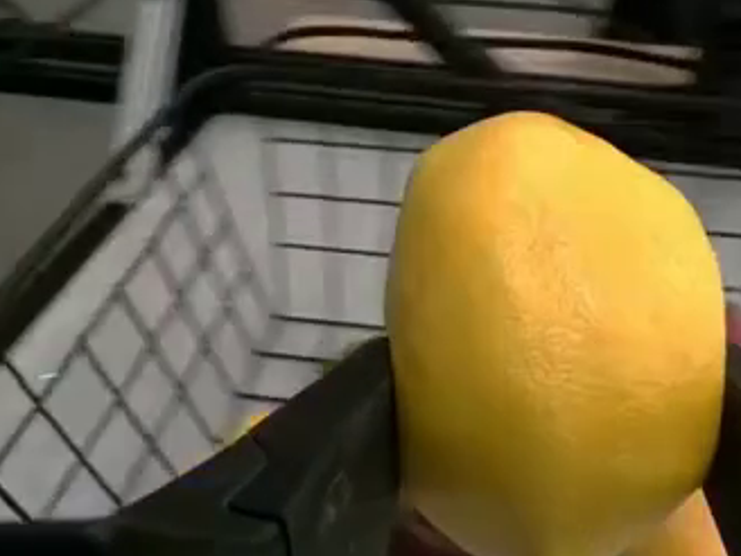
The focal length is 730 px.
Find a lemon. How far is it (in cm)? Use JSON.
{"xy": [554, 290], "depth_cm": 8.5}
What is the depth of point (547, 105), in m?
0.49
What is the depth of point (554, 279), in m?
0.09
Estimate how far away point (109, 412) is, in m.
0.31
